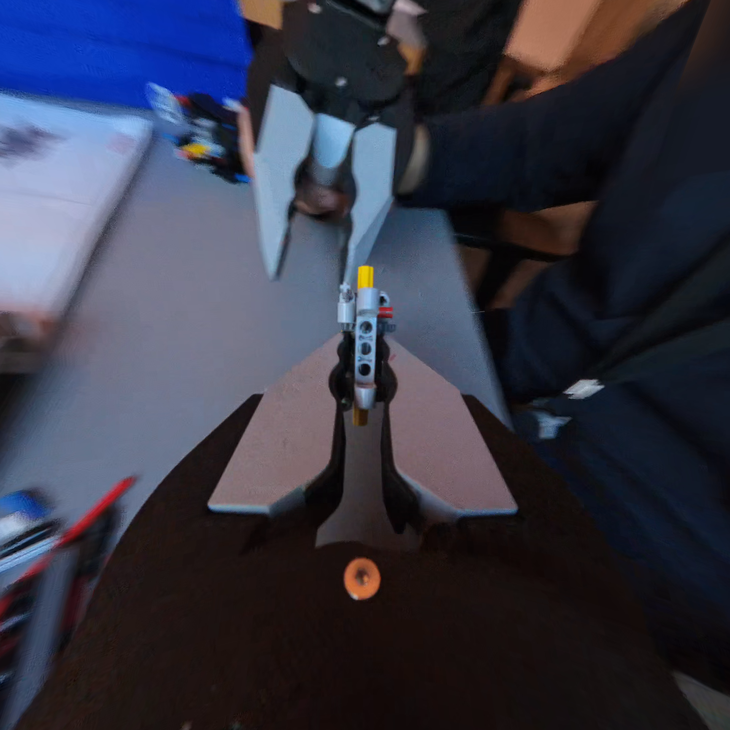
measured depth of the surface at (200, 475) (inches): 3
the surface at (377, 23) observed depth (inches): 7
depth reading for the surface at (12, 554) (inches): 5
Euclidean distance the surface at (102, 480) to the surface at (349, 403) (inches): 5
